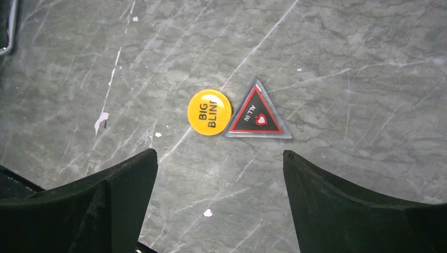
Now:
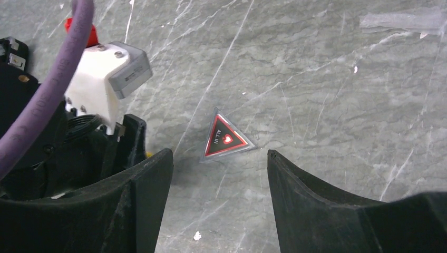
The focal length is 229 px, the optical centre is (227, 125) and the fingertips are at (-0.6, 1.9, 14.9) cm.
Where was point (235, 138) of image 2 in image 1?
[271, 121]
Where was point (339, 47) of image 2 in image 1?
[444, 44]
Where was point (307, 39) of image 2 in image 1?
[404, 19]
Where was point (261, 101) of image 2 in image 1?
[318, 86]
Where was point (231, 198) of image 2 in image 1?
[253, 187]
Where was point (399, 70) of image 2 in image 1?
out of view
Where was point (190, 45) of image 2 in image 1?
out of view
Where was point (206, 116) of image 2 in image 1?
[244, 86]
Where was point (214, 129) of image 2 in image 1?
[247, 103]
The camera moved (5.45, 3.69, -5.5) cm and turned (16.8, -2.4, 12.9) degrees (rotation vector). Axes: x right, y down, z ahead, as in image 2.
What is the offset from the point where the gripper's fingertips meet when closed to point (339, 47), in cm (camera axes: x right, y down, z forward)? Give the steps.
In image 1: (444, 44)
Lens distortion: small
Without the rotation = (444, 44) rotated by (-16.8, 2.4, -12.9) degrees = (428, 68)
Shift in x = 428 − 339 = 89 px
Pixels from centre = 428 − 227 = 201 px
Depth = (focal length × move right − pixels from centre × move ahead) ÷ shift = (229 × 5.45 − 201 × (-5.5)) ÷ 89 = (1248.05 − (-1105.5)) ÷ 89 = 2353.55 ÷ 89 = 26.4 cm
Right of the camera ≈ 13.1 cm
Down from the camera ≈ -9.1 cm
From the fingertips = (right, down, depth) − fingertips = (13.1, -9.1, 26.4) − (-0.6, 1.9, 14.9) = (13.7, -11.0, 11.5) cm
Would the fingertips close on that exact spot? no
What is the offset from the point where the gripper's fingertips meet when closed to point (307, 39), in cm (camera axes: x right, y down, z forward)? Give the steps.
In image 1: (404, 19)
Lens distortion: small
Without the rotation = (404, 19) rotated by (-16.8, 2.4, -12.9) degrees = (381, 57)
Shift in x = 381 − 307 = 74 px
Pixels from centre = 381 − 227 = 154 px
Depth = (focal length × move right − pixels from centre × move ahead) ÷ shift = (229 × 5.45 − 154 × (-5.5)) ÷ 74 = (1248.05 − (-847)) ÷ 74 = 2095.05 ÷ 74 = 28.3 cm
Right of the camera = (x − centre x) × depth ÷ focal length = (307 − 227) × 28.3 ÷ 229 = 9.9 cm
Down from the camera = (y − centre y) × depth ÷ focal length = (39 − 125) × 28.3 ÷ 229 = -10.6 cm
From the fingertips = (right, down, depth) − fingertips = (9.9, -10.6, 28.3) − (-0.6, 1.9, 14.9) = (10.5, -12.5, 13.4) cm
Would the fingertips close on that exact spot? no
